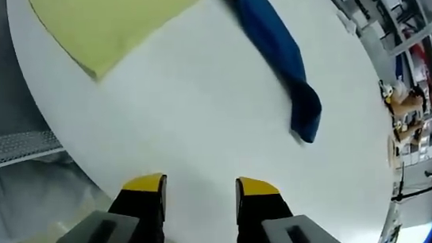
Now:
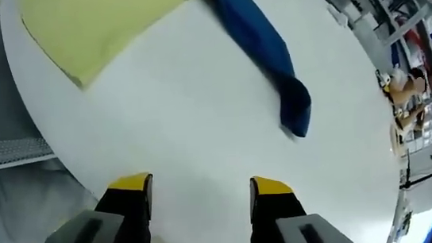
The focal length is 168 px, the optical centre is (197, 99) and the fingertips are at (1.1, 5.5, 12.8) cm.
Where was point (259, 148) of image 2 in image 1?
[269, 152]
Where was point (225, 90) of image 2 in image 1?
[241, 92]
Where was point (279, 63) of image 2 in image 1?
[292, 68]
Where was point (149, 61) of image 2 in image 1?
[167, 57]
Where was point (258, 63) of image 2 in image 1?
[273, 67]
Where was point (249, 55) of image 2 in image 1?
[265, 58]
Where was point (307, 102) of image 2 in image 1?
[318, 108]
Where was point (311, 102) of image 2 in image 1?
[321, 109]
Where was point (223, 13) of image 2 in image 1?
[241, 12]
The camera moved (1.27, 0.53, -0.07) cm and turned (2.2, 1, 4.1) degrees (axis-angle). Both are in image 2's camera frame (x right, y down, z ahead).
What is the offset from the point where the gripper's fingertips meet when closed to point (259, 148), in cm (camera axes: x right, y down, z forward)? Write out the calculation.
In image 1: (269, 152)
Lens distortion: too large to triangulate
Depth by eye ≈ 16.3 cm
Right of the camera ≈ 6.4 cm
Down from the camera ≈ 5.2 cm
Offset = (right, down, depth) − fingertips = (6.4, 5.2, 16.3) − (1.1, 5.5, 12.8) = (5.3, -0.3, 3.5) cm
If I closed now, would that point be between the fingertips? no
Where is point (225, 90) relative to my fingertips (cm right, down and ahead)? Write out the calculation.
In image 1: (241, 92)
Lens distortion: too large to triangulate
Depth by eye ≈ 17.7 cm
Right of the camera = (x − centre x) × depth ÷ focal length = (225 − 197) × 17.7 ÷ 168 = 2.9 cm
Down from the camera = (y − centre y) × depth ÷ focal length = (90 − 99) × 17.7 ÷ 168 = -0.9 cm
Offset = (right, down, depth) − fingertips = (2.9, -0.9, 17.7) − (1.1, 5.5, 12.8) = (1.8, -6.4, 4.9) cm
If I closed now, would that point be between the fingertips? no
